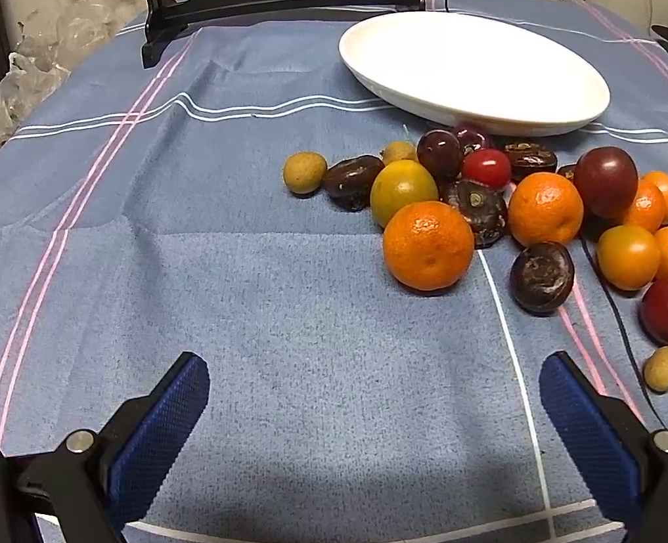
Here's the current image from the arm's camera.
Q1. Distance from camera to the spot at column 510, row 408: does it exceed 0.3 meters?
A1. no

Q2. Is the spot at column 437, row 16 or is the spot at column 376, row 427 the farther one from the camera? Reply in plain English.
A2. Depth comparison of the spot at column 437, row 16 and the spot at column 376, row 427: the farther is the spot at column 437, row 16.

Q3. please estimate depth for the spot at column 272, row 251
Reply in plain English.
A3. Relative to the camera, the spot at column 272, row 251 sits at a depth of 0.221 meters.

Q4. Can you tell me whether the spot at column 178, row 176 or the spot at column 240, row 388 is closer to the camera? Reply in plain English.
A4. In the comparison between the spot at column 178, row 176 and the spot at column 240, row 388, the closer to the camera is the spot at column 240, row 388.

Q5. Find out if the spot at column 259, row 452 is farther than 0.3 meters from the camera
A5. no

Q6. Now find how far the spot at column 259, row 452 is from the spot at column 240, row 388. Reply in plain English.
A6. distance from the spot at column 240, row 388 to the spot at column 259, row 452 is roughly 0.031 meters

